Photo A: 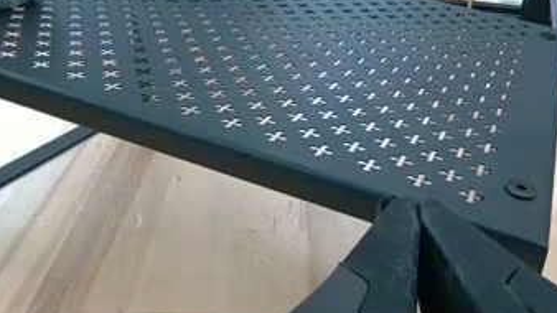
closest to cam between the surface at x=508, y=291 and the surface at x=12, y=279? The surface at x=508, y=291
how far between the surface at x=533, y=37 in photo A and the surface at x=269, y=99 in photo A 0.156 meters
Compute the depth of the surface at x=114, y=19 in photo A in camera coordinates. 0.245 meters
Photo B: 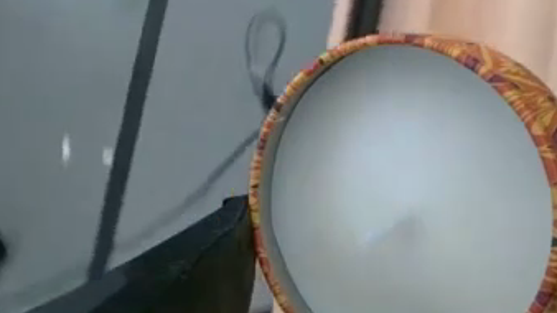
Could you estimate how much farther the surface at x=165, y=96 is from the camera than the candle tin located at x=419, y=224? 1.534 meters
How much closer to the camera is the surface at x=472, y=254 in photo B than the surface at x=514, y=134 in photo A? 0.083 meters
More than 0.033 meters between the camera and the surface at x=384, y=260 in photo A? Yes
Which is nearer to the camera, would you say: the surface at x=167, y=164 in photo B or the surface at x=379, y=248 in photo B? The surface at x=379, y=248 in photo B
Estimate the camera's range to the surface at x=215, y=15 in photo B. 1.573 meters
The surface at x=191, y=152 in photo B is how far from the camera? 1.561 meters
